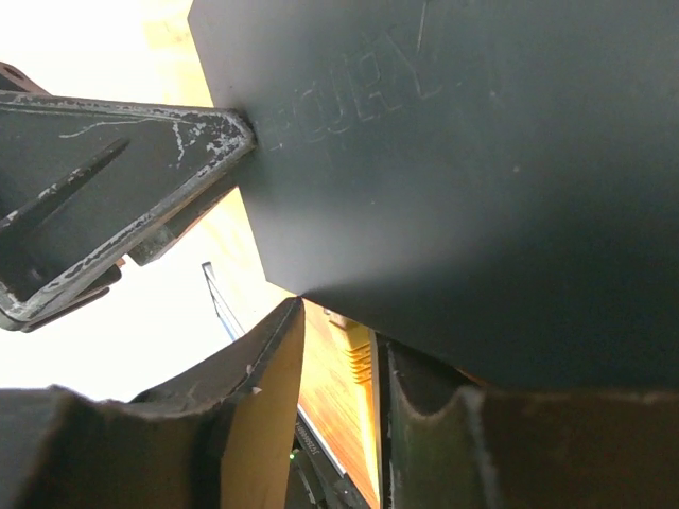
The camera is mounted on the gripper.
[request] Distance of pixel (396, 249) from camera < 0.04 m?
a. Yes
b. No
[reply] b. No
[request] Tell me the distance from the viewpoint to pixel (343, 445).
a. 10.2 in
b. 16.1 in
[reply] a. 10.2 in
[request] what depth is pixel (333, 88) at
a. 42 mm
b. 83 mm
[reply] b. 83 mm
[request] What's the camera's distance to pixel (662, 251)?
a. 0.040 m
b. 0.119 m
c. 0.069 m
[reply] a. 0.040 m
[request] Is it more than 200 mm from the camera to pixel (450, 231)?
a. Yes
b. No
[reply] b. No
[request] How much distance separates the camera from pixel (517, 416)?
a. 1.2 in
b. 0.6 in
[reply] a. 1.2 in
